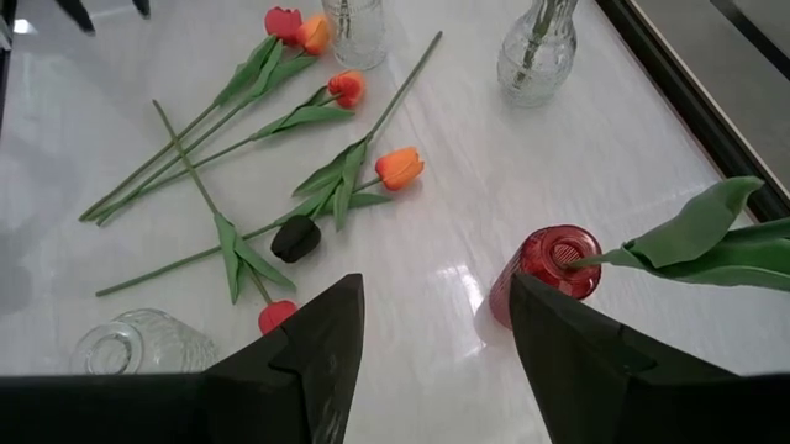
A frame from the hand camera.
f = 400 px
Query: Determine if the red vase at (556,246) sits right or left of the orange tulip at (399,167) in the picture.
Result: Right
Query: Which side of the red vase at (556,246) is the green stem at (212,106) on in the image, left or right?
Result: Left
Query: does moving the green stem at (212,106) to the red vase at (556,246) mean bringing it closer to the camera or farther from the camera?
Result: Closer
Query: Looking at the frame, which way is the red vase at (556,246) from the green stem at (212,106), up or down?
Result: Down
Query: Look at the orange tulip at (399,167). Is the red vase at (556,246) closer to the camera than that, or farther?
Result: Closer
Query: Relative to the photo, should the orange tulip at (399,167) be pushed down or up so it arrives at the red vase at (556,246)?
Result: Down
